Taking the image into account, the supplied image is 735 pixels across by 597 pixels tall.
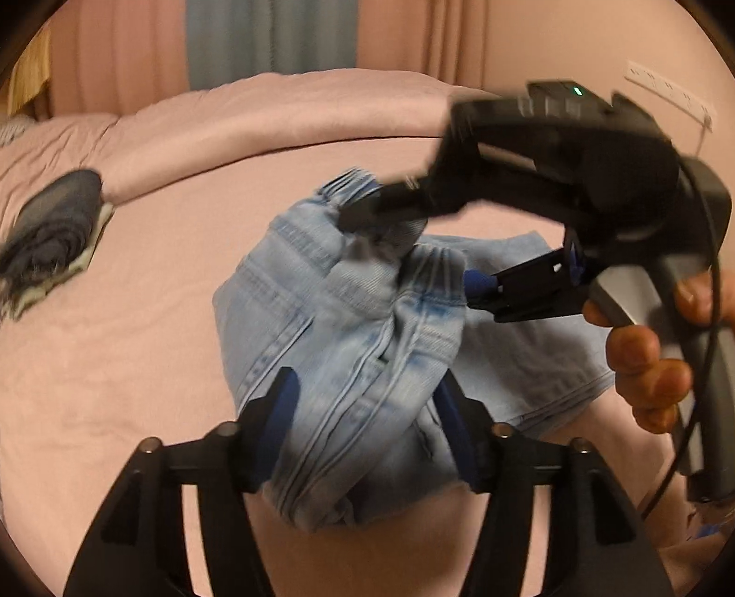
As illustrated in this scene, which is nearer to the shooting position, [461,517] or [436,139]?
[461,517]

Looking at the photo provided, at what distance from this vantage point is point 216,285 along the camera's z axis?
0.757ft

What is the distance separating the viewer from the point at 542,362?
0.168 metres

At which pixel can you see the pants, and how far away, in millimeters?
(355, 351), 117 millimeters

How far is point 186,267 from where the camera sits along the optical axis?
249 mm

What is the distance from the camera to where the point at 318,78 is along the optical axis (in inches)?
30.53

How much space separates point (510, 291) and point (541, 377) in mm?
74

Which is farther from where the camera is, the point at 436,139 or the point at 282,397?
the point at 436,139

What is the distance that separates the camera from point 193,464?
6.0 cm

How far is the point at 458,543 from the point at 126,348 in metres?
0.277

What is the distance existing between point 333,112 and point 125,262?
0.438 meters

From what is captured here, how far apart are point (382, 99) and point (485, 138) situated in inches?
22.66

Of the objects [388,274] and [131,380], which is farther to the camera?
[131,380]

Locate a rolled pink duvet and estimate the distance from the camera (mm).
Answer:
(275,123), 430 mm

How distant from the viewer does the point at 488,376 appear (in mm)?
164

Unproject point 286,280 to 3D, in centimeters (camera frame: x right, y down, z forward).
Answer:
(-4.0, -0.9, 13.8)

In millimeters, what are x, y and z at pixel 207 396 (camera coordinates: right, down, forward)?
(-104, 64, 158)

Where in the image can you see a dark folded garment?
[52, 230]

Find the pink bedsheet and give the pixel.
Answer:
(112,370)

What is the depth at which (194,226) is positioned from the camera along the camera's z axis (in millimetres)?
305

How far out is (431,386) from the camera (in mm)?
105
